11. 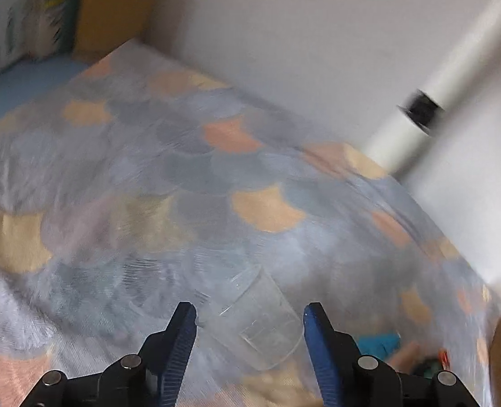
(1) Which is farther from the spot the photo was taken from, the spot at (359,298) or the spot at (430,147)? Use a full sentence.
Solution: In this photo, of the spot at (359,298) and the spot at (430,147), the more distant one is the spot at (430,147).
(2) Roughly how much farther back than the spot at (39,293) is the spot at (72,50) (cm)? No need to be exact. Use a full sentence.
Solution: Relative to the spot at (39,293), the spot at (72,50) is further back by 16 centimeters.
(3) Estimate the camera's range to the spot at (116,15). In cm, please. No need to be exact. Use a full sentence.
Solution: The distance from the camera to the spot at (116,15) is 25 centimeters.
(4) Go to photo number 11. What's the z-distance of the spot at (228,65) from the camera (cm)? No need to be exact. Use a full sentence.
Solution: From where the picture was taken, the spot at (228,65) is about 34 centimeters away.
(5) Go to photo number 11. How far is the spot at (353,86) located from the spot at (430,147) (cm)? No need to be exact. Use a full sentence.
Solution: The actual distance between the spot at (353,86) and the spot at (430,147) is close to 13 centimeters.
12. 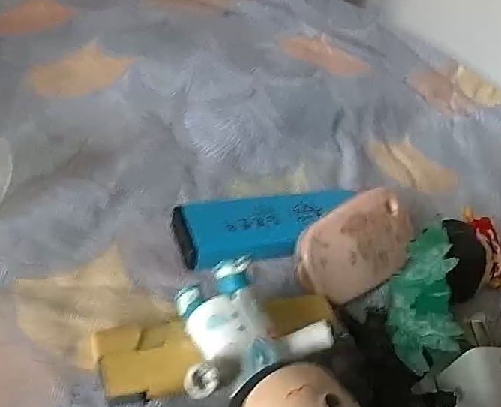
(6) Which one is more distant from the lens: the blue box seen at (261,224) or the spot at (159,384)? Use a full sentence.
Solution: Of the blue box seen at (261,224) and the spot at (159,384), the more distant from the viewpoint is the blue box seen at (261,224).
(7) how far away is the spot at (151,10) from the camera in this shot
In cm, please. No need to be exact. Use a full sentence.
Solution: The z-distance from the camera to the spot at (151,10) is 26 centimeters.
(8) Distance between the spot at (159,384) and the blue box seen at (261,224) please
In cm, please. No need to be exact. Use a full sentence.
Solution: Between the spot at (159,384) and the blue box seen at (261,224), the distance is 7 centimeters.
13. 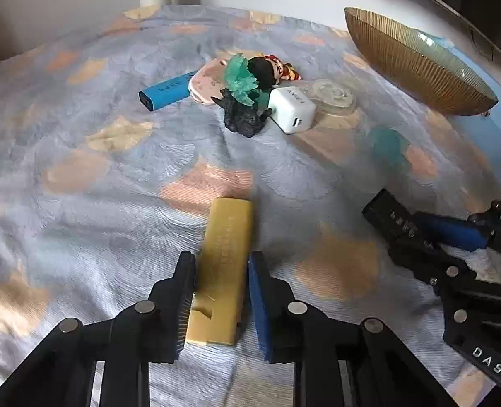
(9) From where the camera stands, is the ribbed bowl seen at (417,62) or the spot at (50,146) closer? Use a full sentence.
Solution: Comparing the ribbed bowl seen at (417,62) with the spot at (50,146), the nearer to the camera is the spot at (50,146).
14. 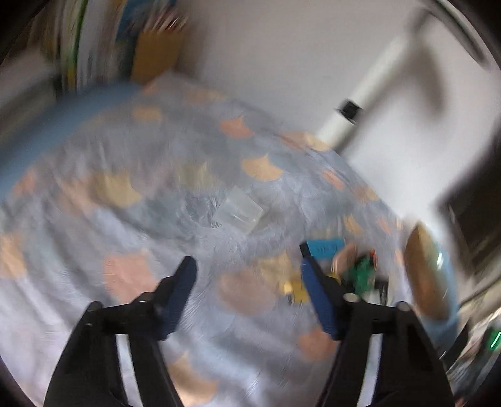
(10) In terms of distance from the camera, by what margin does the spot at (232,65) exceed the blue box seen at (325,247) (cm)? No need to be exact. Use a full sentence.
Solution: From the viewpoint, the spot at (232,65) is farther than the blue box seen at (325,247) by approximately 9 centimeters.
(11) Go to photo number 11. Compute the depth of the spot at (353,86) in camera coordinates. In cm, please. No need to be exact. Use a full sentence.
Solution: The depth of the spot at (353,86) is 30 centimeters.
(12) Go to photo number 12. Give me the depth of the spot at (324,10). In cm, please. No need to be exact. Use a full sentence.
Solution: Relative to the camera, the spot at (324,10) sits at a depth of 28 centimeters.
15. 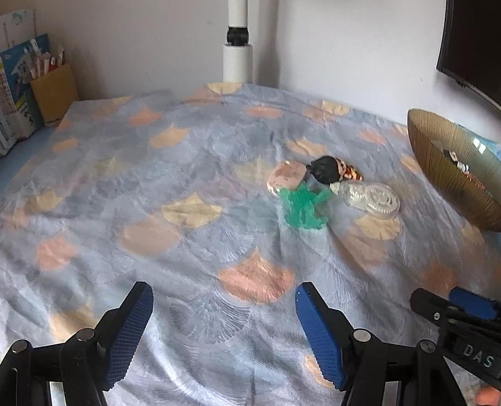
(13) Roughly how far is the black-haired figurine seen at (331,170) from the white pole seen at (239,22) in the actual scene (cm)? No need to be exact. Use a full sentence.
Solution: Measured in 3D, the distance from the black-haired figurine seen at (331,170) to the white pole seen at (239,22) is 25 centimeters.
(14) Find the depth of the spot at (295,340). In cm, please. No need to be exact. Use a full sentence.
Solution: Seen from the camera, the spot at (295,340) lies at a depth of 15 centimeters.
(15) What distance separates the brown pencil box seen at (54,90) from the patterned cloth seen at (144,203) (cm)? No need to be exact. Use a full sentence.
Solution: Between the brown pencil box seen at (54,90) and the patterned cloth seen at (144,203), the distance is 37 centimeters.
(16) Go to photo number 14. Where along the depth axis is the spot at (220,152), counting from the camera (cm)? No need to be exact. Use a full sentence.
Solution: In camera coordinates, the spot at (220,152) has a depth of 25 centimeters.
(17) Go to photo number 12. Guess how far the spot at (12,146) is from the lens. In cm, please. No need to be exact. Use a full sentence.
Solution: Looking through the camera, the spot at (12,146) is about 18 centimeters away.
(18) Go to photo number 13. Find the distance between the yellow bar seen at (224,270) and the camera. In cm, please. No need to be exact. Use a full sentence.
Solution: The yellow bar seen at (224,270) sits 12 centimeters from the camera.
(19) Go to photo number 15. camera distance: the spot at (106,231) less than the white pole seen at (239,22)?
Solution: yes
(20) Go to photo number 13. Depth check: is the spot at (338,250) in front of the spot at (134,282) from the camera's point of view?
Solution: no
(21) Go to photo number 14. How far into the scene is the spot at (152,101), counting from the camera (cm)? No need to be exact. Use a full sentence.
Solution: The depth at the spot at (152,101) is 25 centimeters.
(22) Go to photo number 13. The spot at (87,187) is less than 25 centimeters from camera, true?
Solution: yes
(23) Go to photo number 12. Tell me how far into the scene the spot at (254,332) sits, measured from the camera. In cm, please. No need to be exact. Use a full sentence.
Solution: The distance from the camera to the spot at (254,332) is 11 centimeters.
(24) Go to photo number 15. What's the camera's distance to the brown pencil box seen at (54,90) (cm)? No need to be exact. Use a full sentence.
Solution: The brown pencil box seen at (54,90) is at a depth of 33 centimeters.
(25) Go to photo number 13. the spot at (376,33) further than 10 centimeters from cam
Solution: yes
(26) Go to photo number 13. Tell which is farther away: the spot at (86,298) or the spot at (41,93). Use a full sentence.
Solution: Of the spot at (86,298) and the spot at (41,93), the more distant from the viewpoint is the spot at (41,93).
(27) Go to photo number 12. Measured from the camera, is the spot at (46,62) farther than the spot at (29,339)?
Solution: yes
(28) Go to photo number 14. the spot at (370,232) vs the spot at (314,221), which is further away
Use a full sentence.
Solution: As for the spot at (370,232) and the spot at (314,221), the farther away is the spot at (370,232).
